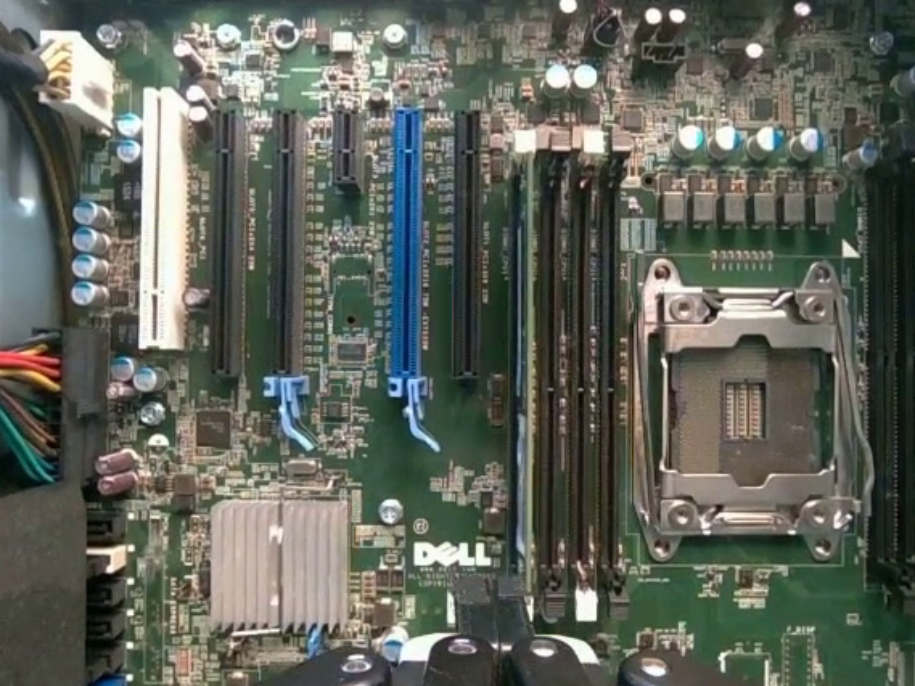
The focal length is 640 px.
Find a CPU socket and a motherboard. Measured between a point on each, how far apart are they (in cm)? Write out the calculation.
CPU socket: at (742, 370), depth ≈ 21.7 cm
Motherboard: at (560, 285), depth ≈ 21.6 cm
Gap across the image ≈ 6.9 cm
Depth gap = 21.7 − 21.6 = 0.1 cm
Total distance = √(gap across the image² + depth gap²) = √(6.9² + 0.1²) = 6.9 cm
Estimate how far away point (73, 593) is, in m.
0.187
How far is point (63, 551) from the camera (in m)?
0.183
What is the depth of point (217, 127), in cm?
21.2
